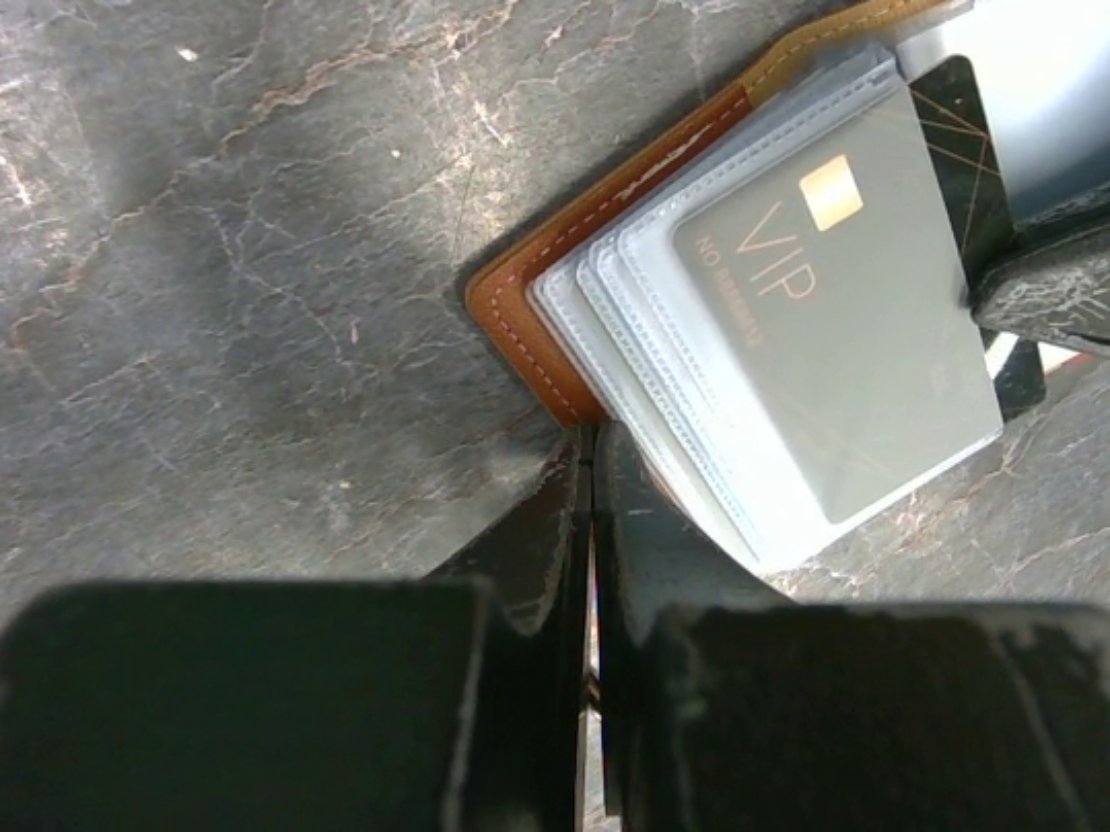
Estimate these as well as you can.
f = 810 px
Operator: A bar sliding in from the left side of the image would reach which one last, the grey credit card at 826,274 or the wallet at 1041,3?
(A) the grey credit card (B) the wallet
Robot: (B)
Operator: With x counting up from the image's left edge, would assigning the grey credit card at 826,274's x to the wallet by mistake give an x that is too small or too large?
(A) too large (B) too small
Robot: (B)
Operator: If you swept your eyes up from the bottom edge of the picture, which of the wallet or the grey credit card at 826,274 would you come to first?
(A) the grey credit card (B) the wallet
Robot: (A)
